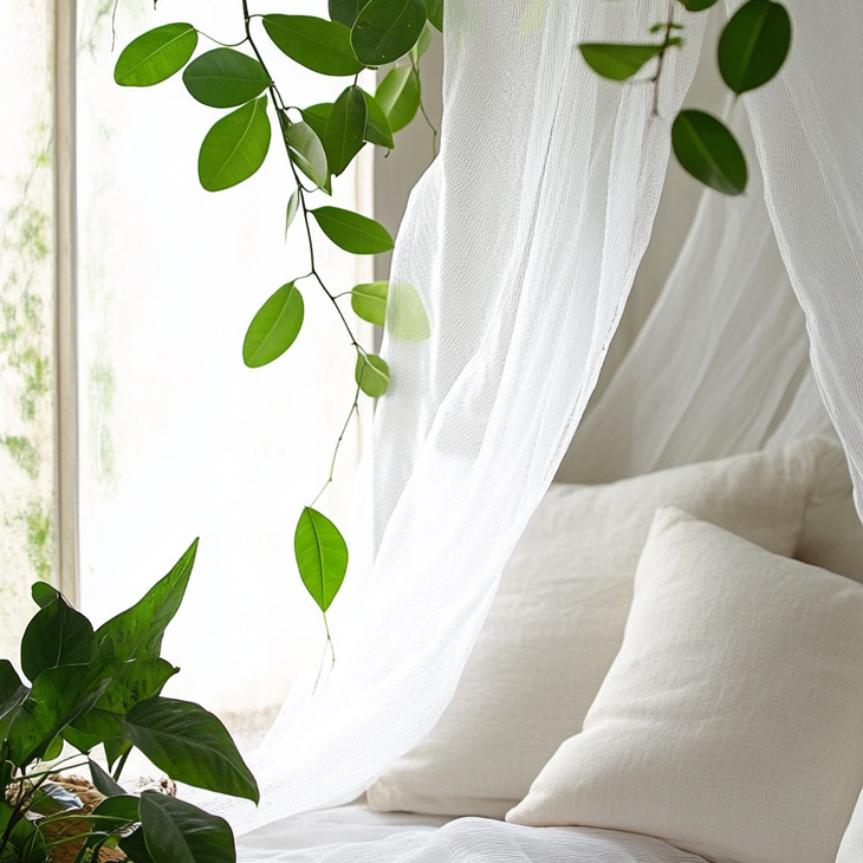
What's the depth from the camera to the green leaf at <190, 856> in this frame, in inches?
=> 78.1
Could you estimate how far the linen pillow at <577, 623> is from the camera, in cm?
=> 274.0
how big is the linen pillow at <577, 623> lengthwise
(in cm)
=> 69.3
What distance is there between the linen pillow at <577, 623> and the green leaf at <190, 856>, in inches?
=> 33.3
